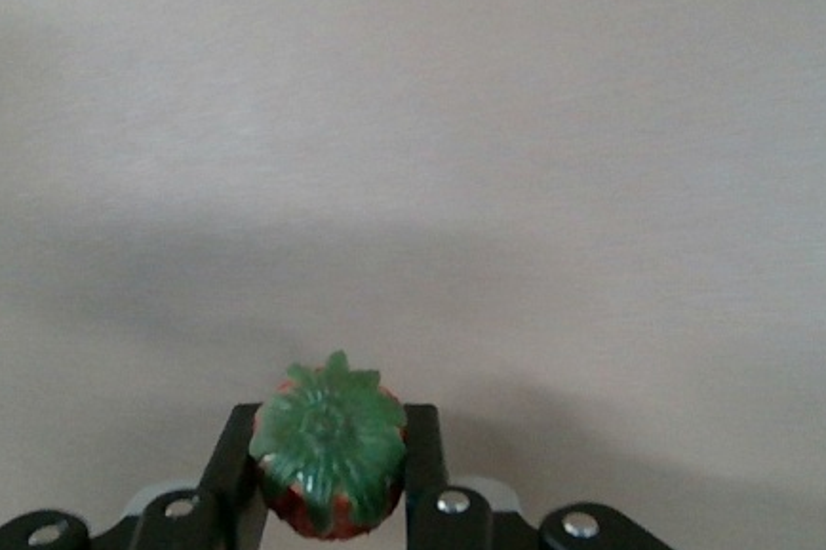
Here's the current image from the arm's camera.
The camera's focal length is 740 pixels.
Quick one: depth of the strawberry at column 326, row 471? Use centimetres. I'd estimate 13.1 cm.
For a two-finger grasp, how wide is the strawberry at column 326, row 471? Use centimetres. Around 2.9 cm, I'd say.
